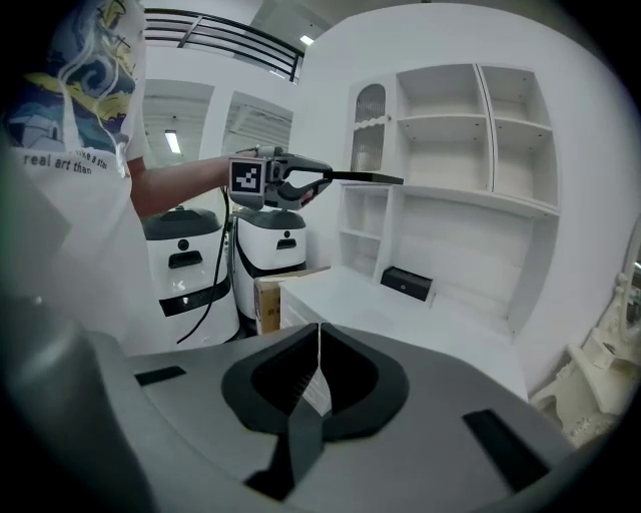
**From the camera's point of view, is the point at x=432, y=305 or the point at x=337, y=150 farther away? Format: JSON**
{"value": "point at x=337, y=150"}

**I need to know: is the point at x=291, y=161 over 53 centimeters from the camera? Format: JSON**
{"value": false}

**So how far away from us is the point at x=335, y=145 in this picture, in centimetres? Format: JSON**
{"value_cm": 105.6}

**i need the depth for the point at x=363, y=141
[centimetres] Format: JSON**
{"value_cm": 64.8}

**Depth estimate for the point at x=413, y=254, please. [centimetres] Format: JSON**
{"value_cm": 76.1}

**So how far away from us is the point at x=333, y=240 in this picture, in centimetres? Format: JSON**
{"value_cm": 117.5}

